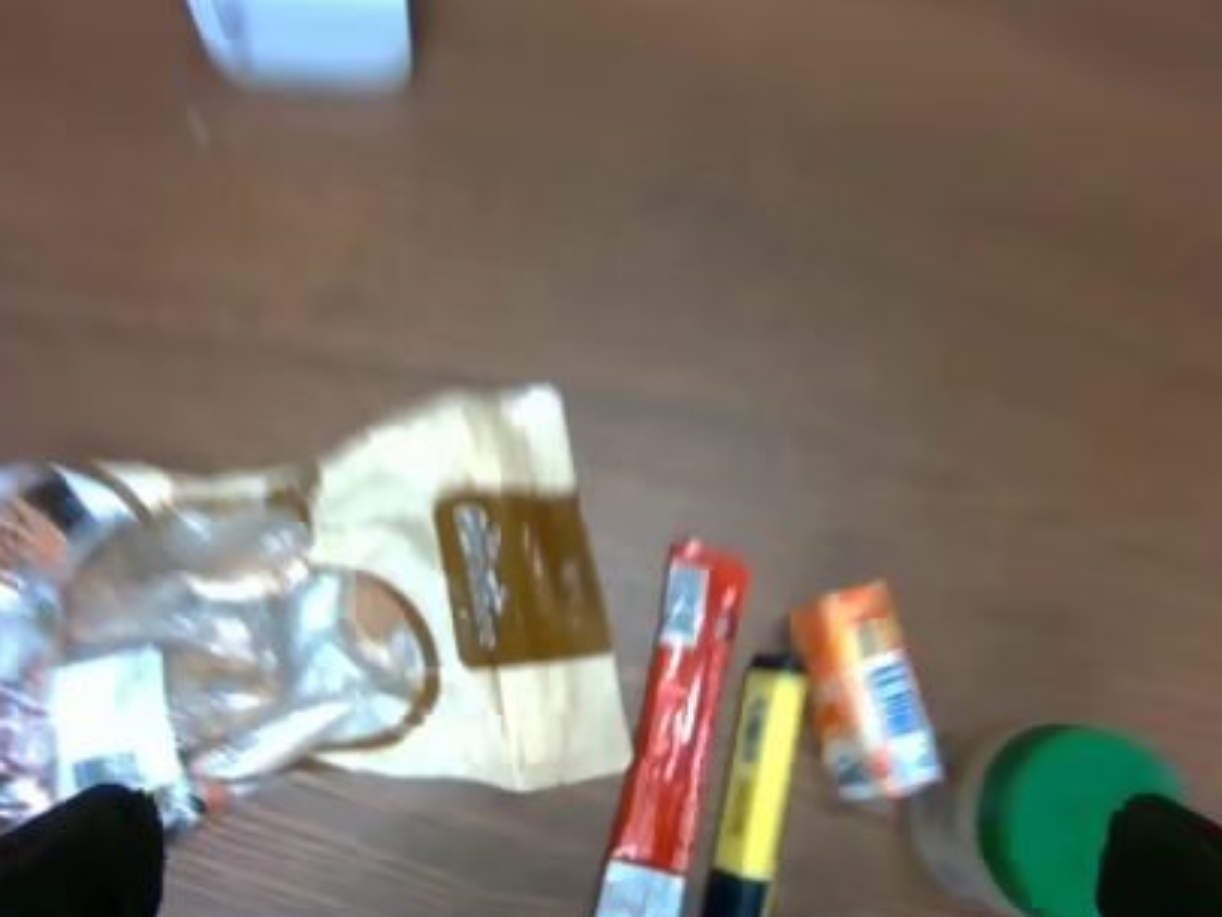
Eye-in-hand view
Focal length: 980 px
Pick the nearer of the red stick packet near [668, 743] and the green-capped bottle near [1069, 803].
the green-capped bottle
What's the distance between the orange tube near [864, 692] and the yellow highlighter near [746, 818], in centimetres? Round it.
7 centimetres
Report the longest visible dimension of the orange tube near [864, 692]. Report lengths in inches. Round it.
3 inches
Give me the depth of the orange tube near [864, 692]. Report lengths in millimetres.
348 millimetres
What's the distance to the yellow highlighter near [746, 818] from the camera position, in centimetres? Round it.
36 centimetres
